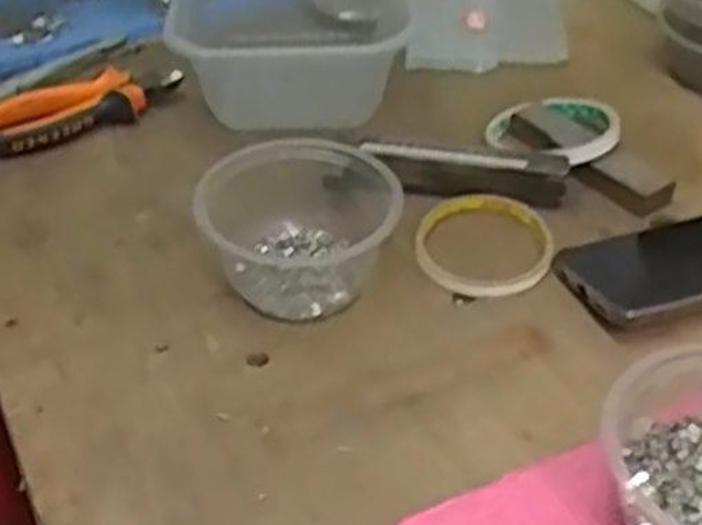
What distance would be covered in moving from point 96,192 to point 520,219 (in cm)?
27.1

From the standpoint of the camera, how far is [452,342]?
0.56 metres

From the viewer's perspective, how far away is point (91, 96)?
70.7 cm

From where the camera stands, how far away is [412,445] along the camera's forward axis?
516mm

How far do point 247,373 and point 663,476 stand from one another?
215 mm

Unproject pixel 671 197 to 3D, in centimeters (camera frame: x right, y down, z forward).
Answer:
(19.9, -4.0, 65.2)

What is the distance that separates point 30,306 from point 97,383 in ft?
0.25

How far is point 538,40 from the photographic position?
80.7cm

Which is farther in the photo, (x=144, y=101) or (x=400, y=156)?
(x=144, y=101)

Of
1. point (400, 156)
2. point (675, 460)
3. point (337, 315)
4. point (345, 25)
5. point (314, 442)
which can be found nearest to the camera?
point (675, 460)

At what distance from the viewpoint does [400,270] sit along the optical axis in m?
0.60

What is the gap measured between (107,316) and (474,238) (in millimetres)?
226

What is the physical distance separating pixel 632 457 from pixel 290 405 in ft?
0.57

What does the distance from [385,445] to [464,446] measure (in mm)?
40

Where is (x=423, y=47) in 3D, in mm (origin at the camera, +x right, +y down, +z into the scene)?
(54, -163, 776)

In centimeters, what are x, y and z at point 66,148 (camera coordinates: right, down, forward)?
(-19.7, -8.0, 68.7)

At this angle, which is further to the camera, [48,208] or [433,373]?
[48,208]

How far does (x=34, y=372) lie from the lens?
538 millimetres

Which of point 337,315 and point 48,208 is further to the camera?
point 48,208

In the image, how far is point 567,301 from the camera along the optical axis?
1.913ft

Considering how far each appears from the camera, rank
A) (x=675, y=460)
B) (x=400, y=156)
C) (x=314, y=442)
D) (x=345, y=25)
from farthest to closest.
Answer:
(x=345, y=25), (x=400, y=156), (x=314, y=442), (x=675, y=460)

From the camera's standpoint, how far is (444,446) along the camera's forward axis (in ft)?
1.69

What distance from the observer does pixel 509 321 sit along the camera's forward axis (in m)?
0.58
